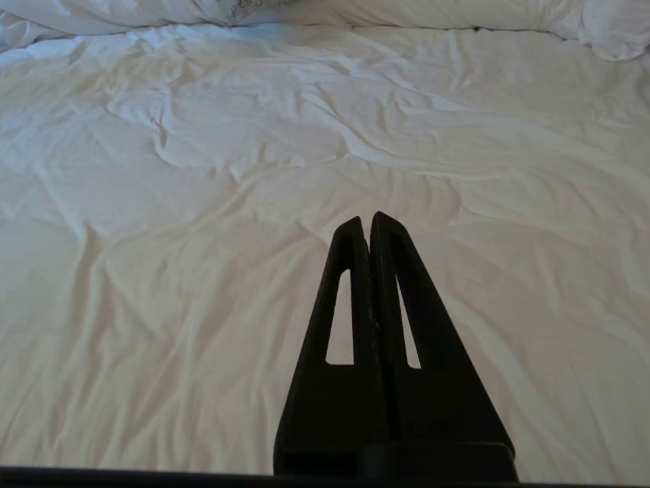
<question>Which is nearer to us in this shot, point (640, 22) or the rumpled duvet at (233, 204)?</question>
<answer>rumpled duvet at (233, 204)</answer>
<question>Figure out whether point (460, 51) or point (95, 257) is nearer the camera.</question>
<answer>point (95, 257)</answer>
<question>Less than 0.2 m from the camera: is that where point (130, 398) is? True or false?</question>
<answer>false</answer>
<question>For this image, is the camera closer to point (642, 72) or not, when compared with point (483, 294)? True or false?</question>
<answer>false</answer>
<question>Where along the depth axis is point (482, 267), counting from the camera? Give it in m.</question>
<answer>0.488</answer>
